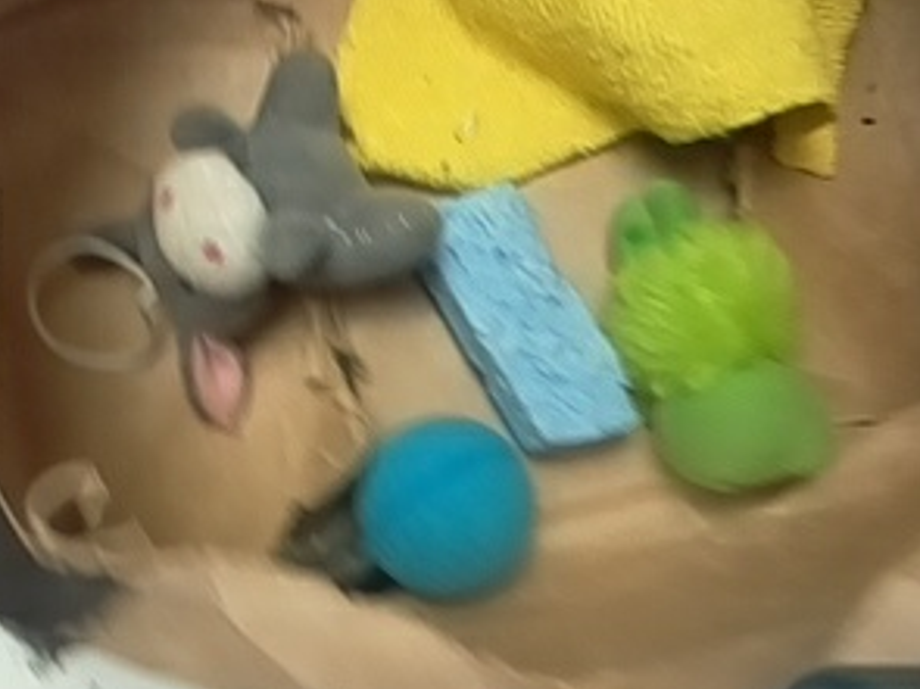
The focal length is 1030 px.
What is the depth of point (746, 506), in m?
0.249
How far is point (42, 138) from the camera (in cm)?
26.5
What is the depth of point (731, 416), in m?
0.229
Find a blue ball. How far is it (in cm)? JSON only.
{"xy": [450, 506], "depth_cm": 22.6}
